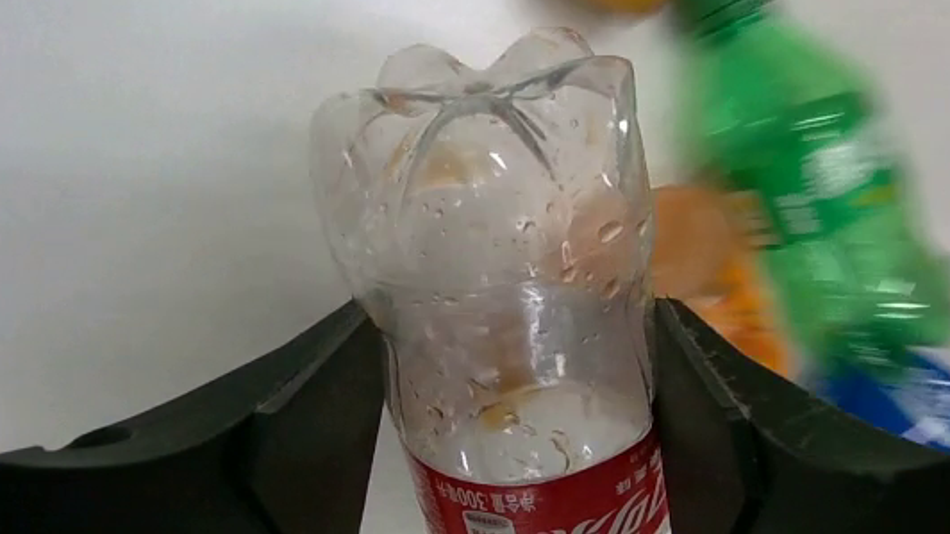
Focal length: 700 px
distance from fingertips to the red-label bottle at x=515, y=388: 2.6 cm
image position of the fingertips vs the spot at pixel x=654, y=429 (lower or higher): higher
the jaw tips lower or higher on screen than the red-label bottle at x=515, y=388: higher
